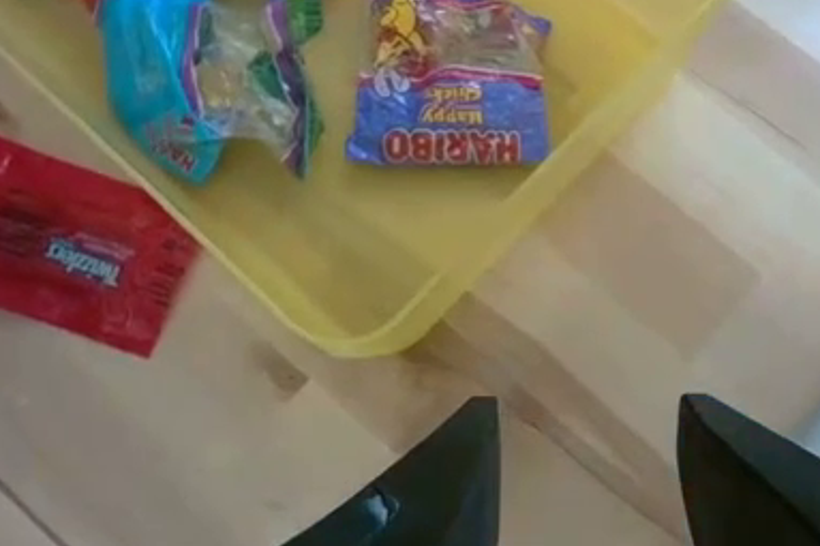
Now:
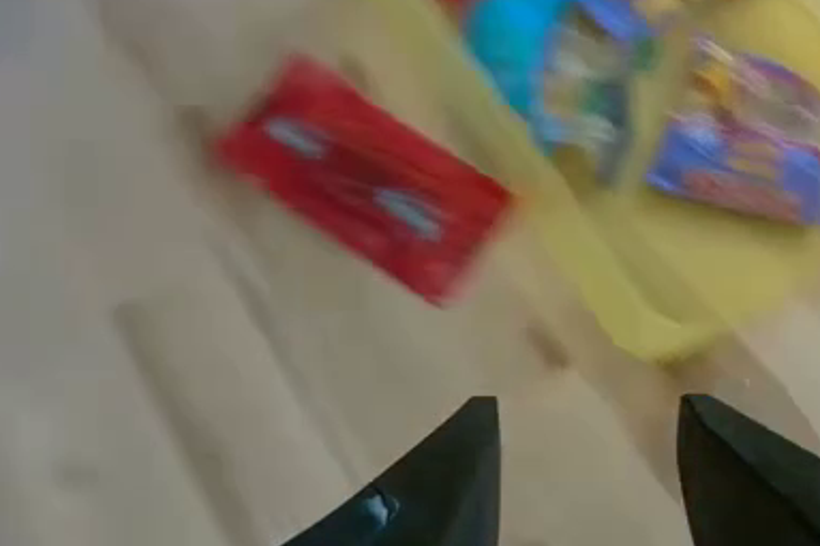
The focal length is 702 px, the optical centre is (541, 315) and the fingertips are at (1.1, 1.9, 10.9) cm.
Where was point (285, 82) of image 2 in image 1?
out of view
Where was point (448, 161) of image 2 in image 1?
[109, 187]
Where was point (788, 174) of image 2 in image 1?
[499, 112]
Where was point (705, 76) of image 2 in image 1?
[387, 22]
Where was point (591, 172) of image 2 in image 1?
[281, 164]
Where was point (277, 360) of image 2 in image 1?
out of view
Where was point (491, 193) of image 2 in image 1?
[168, 214]
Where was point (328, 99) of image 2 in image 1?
out of view
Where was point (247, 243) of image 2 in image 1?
out of view
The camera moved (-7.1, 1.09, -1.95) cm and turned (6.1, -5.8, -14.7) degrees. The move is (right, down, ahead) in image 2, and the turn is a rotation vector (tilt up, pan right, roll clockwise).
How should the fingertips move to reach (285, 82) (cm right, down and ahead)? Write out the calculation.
Match in image 1: out of view, so can't triangulate
Depth: about 27.9 cm
Right of the camera = (x - centre x) * depth / focal length = (285 - 541) * 27.9 / 702 = -10.2 cm
Down from the camera = (y - centre y) * depth / focal length = (82 - 315) * 27.9 / 702 = -9.3 cm
From the fingertips = (right, down, depth) - fingertips = (-10.2, -9.3, 27.9) - (1.1, 1.9, 10.9) = (-11.3, -11.2, 17.0) cm
Between the fingers? no
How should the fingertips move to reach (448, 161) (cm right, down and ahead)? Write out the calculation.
Match in image 1: (109, 187)
Lens distortion: small
With the camera's turn undone = (109, 187) rotated by (-6.1, 5.8, 14.7) degrees = (242, 178)
Disparity in x = 242 - 448 = -206 px
Pixels from centre = 242 - 541 = -299 px
Depth = (focal length * move right - pixels from centre * move ahead) / disparity = (702 * (-7.1) - (-299) * (-1.95)) / (-206) = (-4984.2 - 583.05) / (-206) = -5567.25 / (-206) = 27.0 cm
Right of the camera = (x - centre x) * depth / focal length = (448 - 541) * 27.0 / 702 = -3.6 cm
Down from the camera = (y - centre y) * depth / focal length = (161 - 315) * 27.0 / 702 = -5.9 cm
From the fingertips = (right, down, depth) - fingertips = (-3.6, -5.9, 27.0) - (1.1, 1.9, 10.9) = (-4.7, -7.8, 16.1) cm
Between the fingers? no
